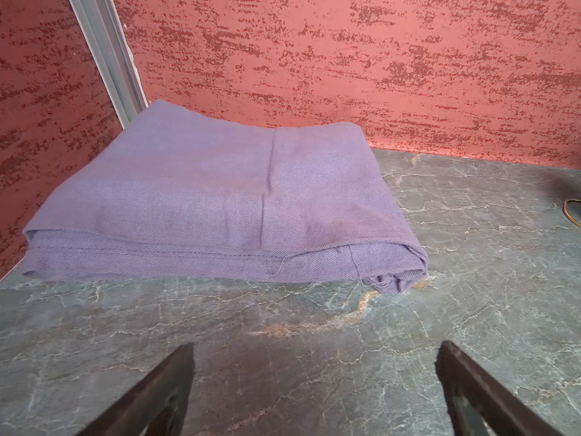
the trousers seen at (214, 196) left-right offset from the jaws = left 3.8 in
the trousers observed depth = 9.1 in
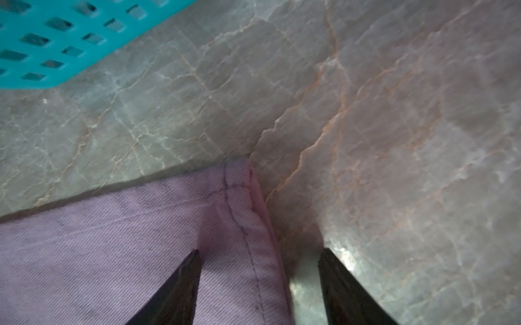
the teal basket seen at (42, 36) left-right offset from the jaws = left 3.0 in
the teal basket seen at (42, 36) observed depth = 2.5 in
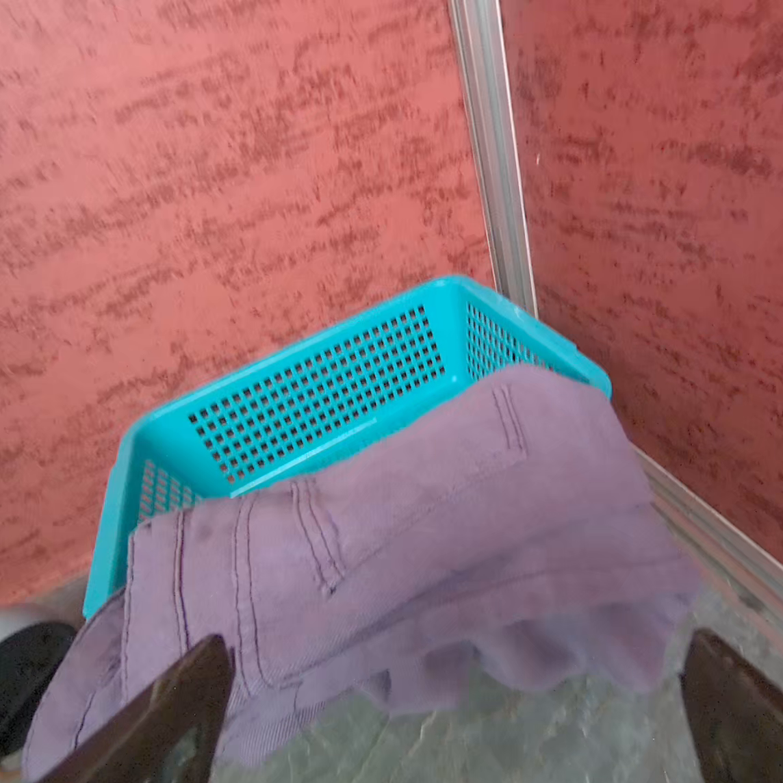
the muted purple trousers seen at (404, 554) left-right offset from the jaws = left 0.8 in
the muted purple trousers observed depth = 7.7 in
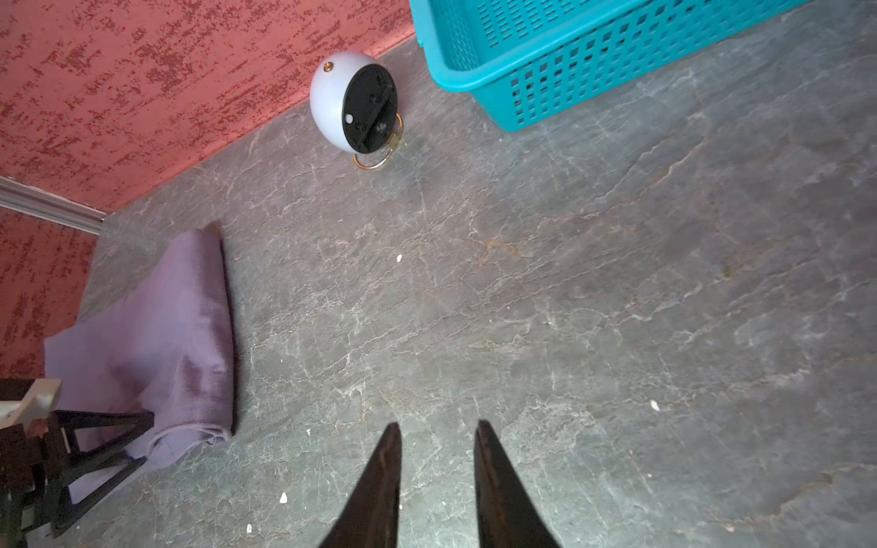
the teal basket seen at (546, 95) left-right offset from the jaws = right 3.6 in
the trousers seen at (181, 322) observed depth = 15.6 in
